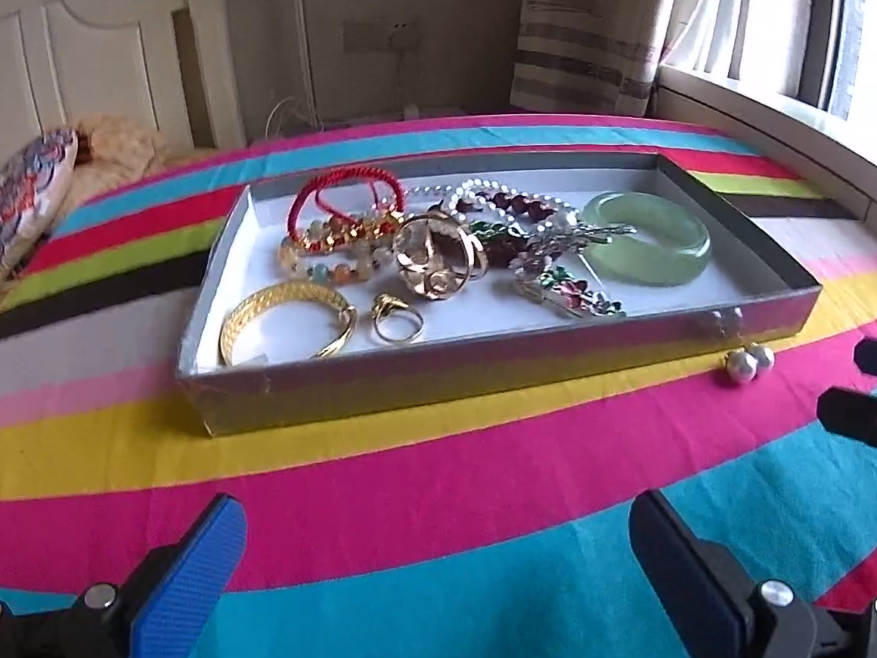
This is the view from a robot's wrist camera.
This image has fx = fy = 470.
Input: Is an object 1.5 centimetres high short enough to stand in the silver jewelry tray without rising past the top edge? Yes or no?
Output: Yes
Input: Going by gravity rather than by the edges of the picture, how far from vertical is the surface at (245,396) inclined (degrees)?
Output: 1 degree
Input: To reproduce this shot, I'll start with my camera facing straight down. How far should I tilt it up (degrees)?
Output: 49 degrees
